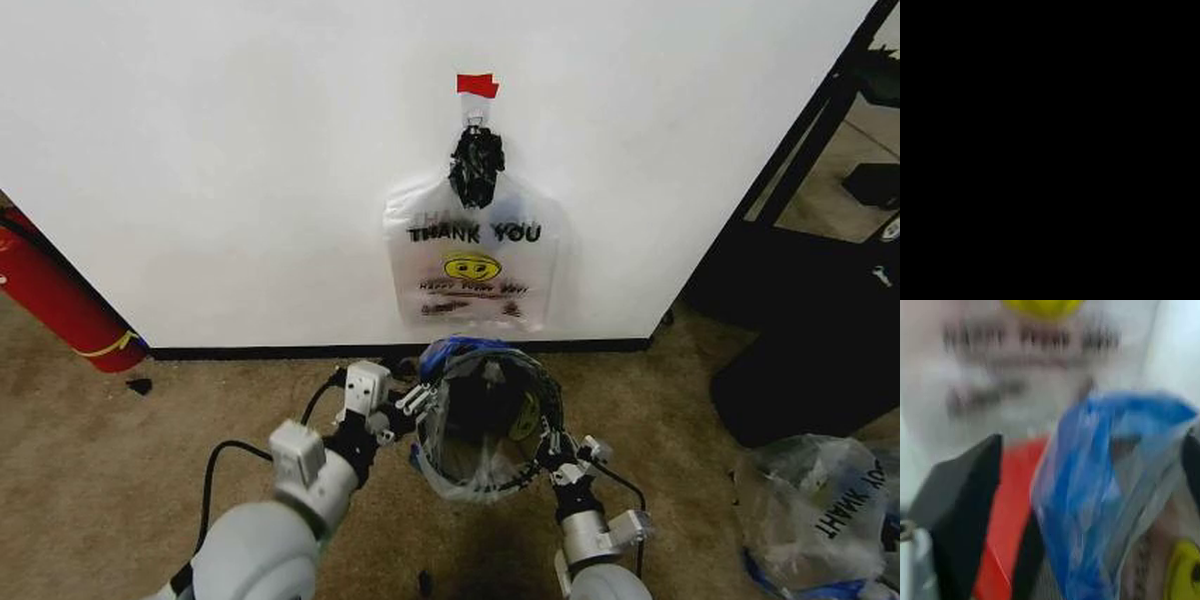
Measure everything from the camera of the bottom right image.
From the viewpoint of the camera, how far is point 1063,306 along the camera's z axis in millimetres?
379

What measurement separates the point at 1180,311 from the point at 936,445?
0.399m

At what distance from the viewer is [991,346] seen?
384mm

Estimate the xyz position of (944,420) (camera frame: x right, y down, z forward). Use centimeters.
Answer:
(-12.9, -2.7, 40.8)

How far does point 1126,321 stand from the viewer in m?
0.417

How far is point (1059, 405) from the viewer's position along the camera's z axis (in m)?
0.463

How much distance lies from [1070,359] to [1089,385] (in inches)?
1.90

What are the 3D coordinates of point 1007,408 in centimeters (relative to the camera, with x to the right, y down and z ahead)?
(-5.5, -4.1, 43.8)

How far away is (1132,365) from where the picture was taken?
458 millimetres

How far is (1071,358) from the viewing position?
0.423 m

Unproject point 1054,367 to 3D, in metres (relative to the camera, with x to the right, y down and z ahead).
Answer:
(0.007, -0.080, 0.424)

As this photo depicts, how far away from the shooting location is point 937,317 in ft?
1.132

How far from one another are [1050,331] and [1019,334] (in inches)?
1.48

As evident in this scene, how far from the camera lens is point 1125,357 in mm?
447

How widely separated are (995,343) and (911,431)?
13.0cm

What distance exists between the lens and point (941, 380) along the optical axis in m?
0.382

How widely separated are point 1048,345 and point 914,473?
0.252 m
